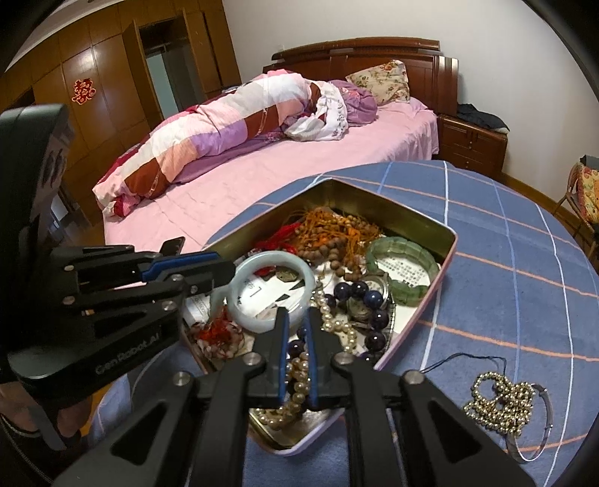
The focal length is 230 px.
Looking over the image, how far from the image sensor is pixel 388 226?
8.28 inches

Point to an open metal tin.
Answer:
(451, 244)

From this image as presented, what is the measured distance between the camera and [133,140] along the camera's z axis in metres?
1.866

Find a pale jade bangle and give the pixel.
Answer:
(270, 288)

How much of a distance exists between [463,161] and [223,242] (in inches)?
67.48

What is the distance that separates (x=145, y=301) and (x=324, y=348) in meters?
0.083

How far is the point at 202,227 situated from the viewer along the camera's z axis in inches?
21.65

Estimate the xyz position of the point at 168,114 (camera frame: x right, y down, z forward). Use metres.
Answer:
(-1.859, -2.142, 2.607)

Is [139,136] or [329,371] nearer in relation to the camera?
[329,371]

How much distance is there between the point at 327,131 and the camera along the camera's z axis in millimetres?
853

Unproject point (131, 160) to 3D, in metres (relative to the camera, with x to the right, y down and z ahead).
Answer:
(-0.654, -0.393, 0.711)

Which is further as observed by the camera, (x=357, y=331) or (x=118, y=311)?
(x=357, y=331)

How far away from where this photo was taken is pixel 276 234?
0.694 ft

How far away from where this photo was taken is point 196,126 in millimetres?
752

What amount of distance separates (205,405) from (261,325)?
0.100 m

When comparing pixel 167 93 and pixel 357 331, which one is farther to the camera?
pixel 167 93

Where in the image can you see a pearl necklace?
(299, 378)

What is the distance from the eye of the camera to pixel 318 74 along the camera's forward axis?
1618 millimetres

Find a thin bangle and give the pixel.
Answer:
(549,413)

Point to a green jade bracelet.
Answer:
(403, 270)

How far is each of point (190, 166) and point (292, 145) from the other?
0.423 metres

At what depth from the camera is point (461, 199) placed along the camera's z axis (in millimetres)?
236
